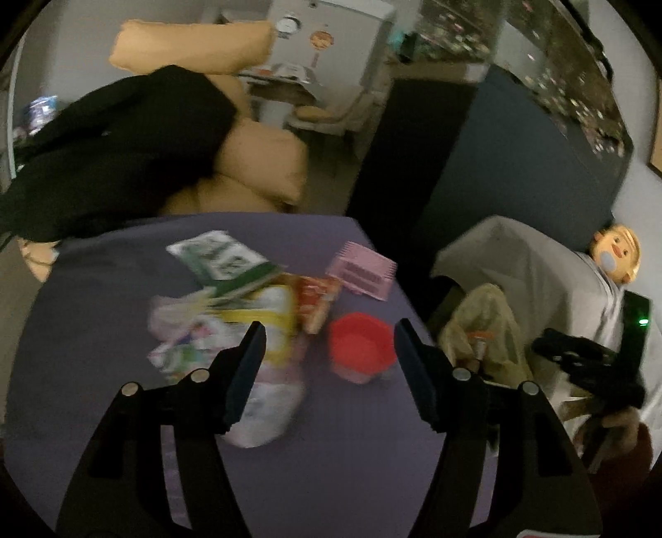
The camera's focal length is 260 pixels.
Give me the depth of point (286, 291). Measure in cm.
roughly 22.2 centimetres

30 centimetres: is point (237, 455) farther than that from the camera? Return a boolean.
false

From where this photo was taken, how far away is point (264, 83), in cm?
roughly 203.8 centimetres

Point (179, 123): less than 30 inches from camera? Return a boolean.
true

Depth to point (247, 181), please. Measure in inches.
roughly 19.9 inches

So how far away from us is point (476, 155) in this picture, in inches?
roughly 14.5 inches

